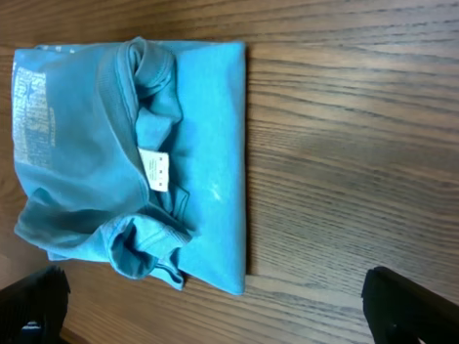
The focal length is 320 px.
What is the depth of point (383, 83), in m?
0.183
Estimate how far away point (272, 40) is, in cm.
20.8
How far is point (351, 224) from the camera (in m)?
0.208
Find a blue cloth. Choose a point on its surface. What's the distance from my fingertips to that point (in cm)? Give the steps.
Where the fingertips would meet: at (214, 283), depth ≈ 9.5 cm
Blue cloth: at (110, 99), depth ≈ 20.7 cm
Forward = object depth - fingertip depth = 20.7 - 9.5 = 11.2 cm
Right of the fingertips ≈ -6.8 cm
Down from the fingertips ≈ -7.9 cm
Total distance = √(forward² + right² + down²) = √(11.2² + (-6.8)² + (-7.9)²) = 15.3 cm
